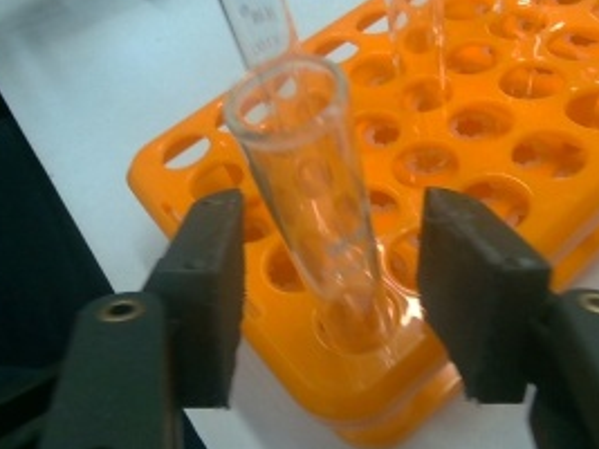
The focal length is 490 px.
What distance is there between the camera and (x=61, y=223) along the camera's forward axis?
1.187 ft

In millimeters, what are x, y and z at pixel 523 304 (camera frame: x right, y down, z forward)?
(33, 12, 72)

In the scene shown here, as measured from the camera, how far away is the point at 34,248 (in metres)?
0.356

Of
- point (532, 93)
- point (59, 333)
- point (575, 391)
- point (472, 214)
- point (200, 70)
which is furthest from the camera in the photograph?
point (59, 333)

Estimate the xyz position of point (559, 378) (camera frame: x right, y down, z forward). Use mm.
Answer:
(36, 21, 66)

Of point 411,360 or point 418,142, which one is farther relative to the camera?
point 418,142

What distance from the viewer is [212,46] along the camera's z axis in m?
0.308

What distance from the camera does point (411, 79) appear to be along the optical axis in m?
0.161

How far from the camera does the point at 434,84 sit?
15.7cm

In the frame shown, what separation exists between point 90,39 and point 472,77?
0.996 ft

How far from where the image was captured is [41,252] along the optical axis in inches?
13.98

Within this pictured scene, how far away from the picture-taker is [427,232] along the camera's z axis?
92mm

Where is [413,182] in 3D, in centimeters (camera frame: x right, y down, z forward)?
(3.3, -1.2, 14.0)

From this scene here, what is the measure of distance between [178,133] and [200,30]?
180 mm

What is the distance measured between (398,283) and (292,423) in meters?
0.066

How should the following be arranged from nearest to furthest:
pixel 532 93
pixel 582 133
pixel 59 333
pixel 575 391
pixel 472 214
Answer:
pixel 575 391 < pixel 472 214 < pixel 582 133 < pixel 532 93 < pixel 59 333

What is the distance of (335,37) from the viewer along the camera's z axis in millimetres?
189

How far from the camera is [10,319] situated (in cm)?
33.4

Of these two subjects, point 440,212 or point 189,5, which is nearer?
point 440,212

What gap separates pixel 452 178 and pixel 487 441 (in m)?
0.074

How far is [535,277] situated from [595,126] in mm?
92

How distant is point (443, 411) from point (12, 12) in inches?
18.79

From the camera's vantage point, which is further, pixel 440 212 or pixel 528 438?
pixel 528 438
